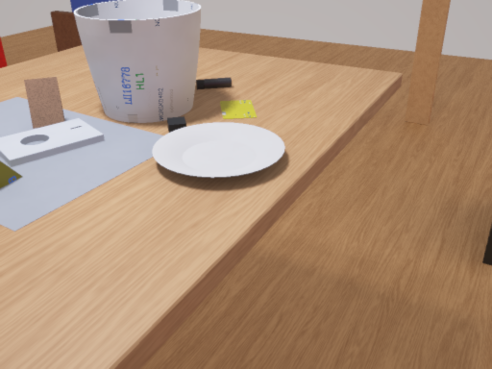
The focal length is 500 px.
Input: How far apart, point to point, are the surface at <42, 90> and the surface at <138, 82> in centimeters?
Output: about 15.4 centimetres
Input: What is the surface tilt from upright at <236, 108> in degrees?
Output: about 90°
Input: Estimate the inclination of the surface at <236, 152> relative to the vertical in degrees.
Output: about 90°
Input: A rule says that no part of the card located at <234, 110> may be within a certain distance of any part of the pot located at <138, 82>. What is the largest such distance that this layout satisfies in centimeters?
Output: about 4.6 centimetres
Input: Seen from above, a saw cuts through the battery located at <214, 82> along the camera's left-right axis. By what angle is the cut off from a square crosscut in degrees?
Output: about 78°
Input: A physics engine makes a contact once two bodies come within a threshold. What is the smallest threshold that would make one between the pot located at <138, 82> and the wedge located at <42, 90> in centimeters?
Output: about 5.1 centimetres
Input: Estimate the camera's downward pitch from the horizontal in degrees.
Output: about 28°
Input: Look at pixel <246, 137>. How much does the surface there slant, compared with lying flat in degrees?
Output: about 22°
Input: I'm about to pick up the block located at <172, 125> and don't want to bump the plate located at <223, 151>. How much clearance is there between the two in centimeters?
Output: about 1.4 centimetres
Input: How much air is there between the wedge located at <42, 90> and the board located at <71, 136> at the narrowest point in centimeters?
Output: about 1.2 centimetres
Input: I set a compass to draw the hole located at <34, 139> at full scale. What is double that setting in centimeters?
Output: about 3.8 centimetres
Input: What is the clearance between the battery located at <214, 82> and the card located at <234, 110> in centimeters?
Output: about 6.9 centimetres
